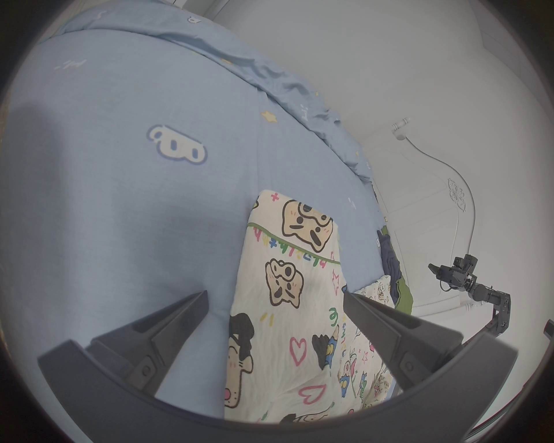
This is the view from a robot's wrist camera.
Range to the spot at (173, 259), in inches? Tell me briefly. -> Relative to the camera, the spot at (173, 259) sits at a depth of 3.0 in.
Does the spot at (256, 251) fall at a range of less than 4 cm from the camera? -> No
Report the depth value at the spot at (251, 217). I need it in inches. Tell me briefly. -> The depth of the spot at (251, 217) is 4.7 in.
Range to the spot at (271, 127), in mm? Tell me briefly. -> The distance from the camera to the spot at (271, 127) is 227 mm.
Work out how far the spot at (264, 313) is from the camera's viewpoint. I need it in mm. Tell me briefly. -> The spot at (264, 313) sits 91 mm from the camera.
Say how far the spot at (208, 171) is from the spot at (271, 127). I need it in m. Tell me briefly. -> A string stretched from the spot at (208, 171) to the spot at (271, 127) would measure 0.168 m.
